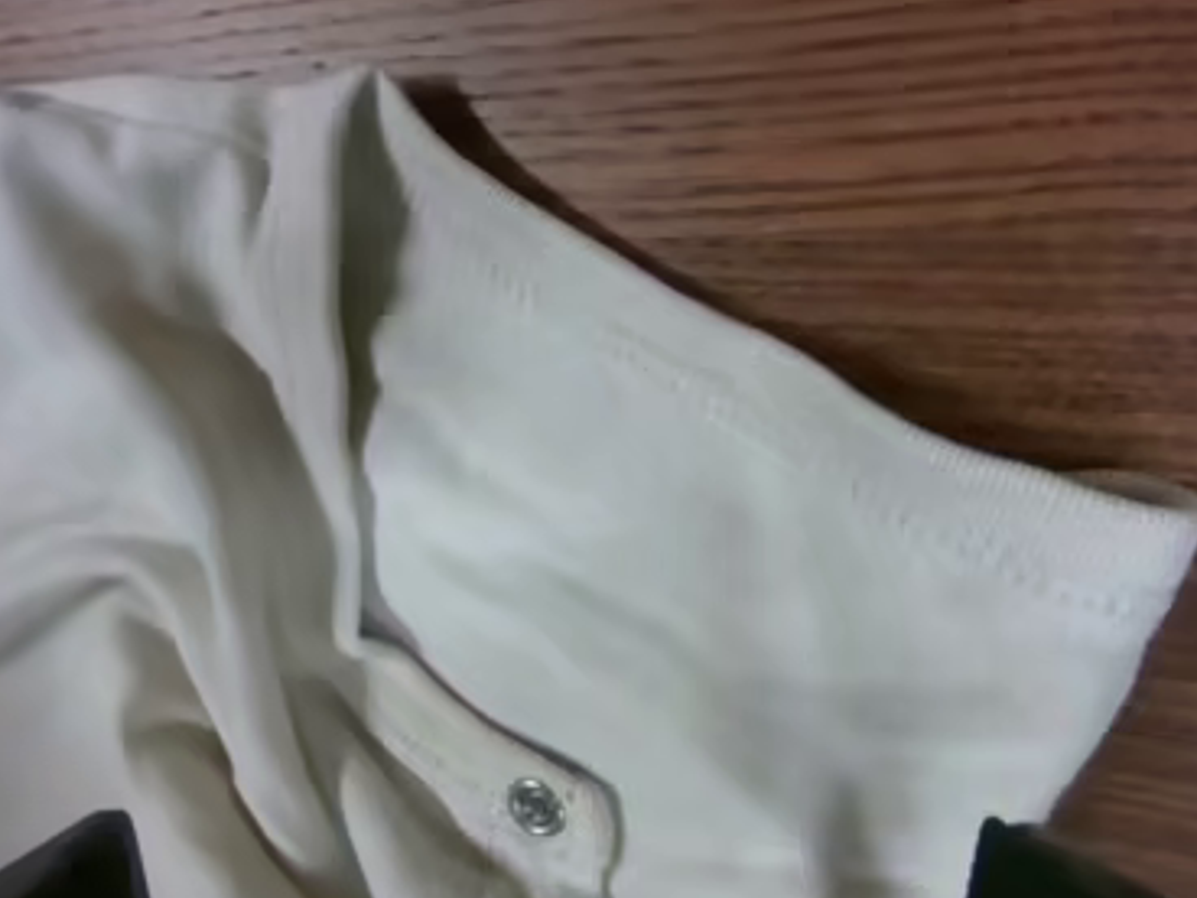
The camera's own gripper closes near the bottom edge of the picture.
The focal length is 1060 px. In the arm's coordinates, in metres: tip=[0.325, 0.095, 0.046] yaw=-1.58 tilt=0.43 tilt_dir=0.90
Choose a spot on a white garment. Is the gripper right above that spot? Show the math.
White garment: at (356, 522)
Going straight down, the gripper lands at: (719, 670)
Gap right in the picture ≈ -0.059 m
Gap up in the picture ≈ 0.016 m
Picture right, in the arm's axes = (cos(yaw), sin(yaw)) = (cos(-1.58), sin(-1.58)) = (-0.009, -1.000)
Picture up, in the arm's axes = (-sin(yaw), cos(yaw)) = (1.000, -0.009)
Move = gap right * picture right + gap up * picture up = -0.059 * (-0.009, -1.000) + 0.016 * (1.000, -0.009) = (0.017, 0.059) m
Goal = tip + move = (0.325, 0.095) + (0.017, 0.059) = (0.342, 0.154) m
Length of the move = sqrt(0.017^2 + 0.059^2) = 0.061 m
Lined up (within 0.02 m)? 0.061 >= 0.02, so no
